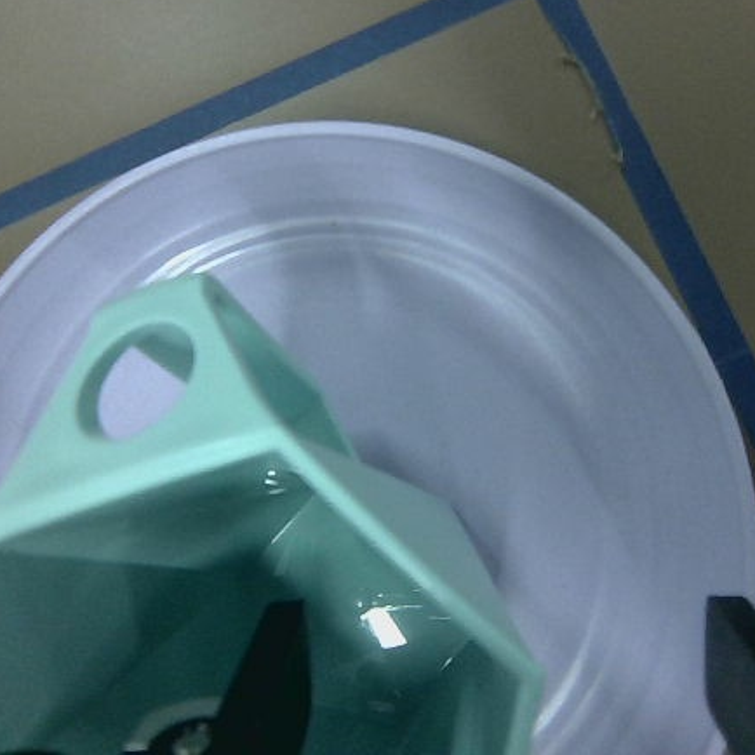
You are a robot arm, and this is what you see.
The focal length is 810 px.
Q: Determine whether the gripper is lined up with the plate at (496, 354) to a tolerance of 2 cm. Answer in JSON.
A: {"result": false}
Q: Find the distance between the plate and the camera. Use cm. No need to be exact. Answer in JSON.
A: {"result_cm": 20}
